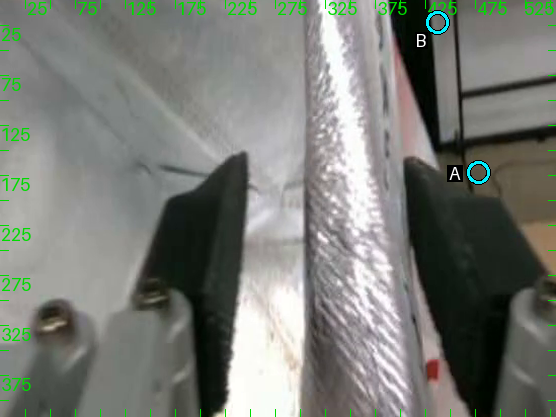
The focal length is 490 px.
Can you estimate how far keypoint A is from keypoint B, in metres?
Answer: 0.61 metres
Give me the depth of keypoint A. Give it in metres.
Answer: 2.49 metres
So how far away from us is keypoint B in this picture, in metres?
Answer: 2.43 metres
